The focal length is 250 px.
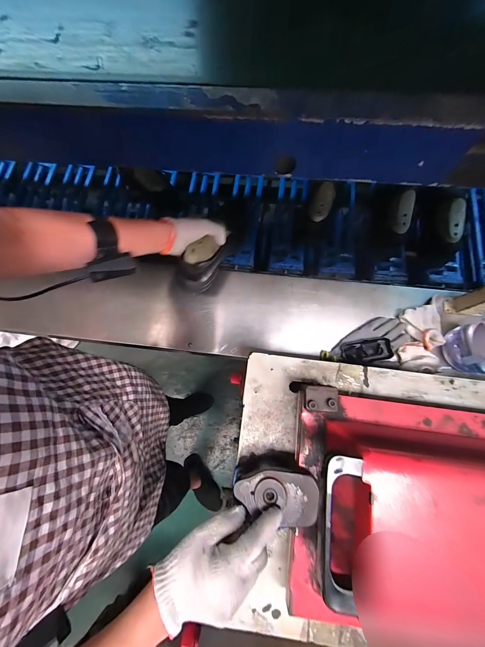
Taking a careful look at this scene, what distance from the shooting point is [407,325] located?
0.595 metres

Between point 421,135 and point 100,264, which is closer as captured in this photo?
point 421,135

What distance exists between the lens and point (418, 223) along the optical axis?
37.64 inches

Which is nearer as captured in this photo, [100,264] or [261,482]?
[261,482]

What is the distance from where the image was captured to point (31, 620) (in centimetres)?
20.9

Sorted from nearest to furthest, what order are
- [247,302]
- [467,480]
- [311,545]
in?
[467,480], [311,545], [247,302]

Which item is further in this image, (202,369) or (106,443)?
(202,369)

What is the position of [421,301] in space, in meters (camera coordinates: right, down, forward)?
(0.447, -0.054, 0.616)

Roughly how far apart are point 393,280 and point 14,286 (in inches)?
38.15

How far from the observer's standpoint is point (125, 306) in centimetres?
65.0

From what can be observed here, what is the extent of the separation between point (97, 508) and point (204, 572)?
14.8cm

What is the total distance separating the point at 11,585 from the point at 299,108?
1.575 feet

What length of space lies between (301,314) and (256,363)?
24.9 centimetres

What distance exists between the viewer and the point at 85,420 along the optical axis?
31.9cm

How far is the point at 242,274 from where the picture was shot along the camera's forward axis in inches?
25.90

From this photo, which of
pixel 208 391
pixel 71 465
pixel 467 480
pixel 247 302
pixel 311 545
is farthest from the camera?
pixel 208 391

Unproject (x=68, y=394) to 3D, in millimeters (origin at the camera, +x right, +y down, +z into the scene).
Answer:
(-237, 97, 334)

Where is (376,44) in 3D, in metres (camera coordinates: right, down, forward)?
(0.326, -0.679, 0.597)

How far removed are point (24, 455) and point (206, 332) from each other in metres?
0.449

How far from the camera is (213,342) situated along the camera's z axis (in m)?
0.623

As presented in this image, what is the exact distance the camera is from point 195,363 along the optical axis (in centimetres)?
131.9

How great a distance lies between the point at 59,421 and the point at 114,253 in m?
0.253

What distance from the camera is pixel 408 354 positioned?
1.910ft
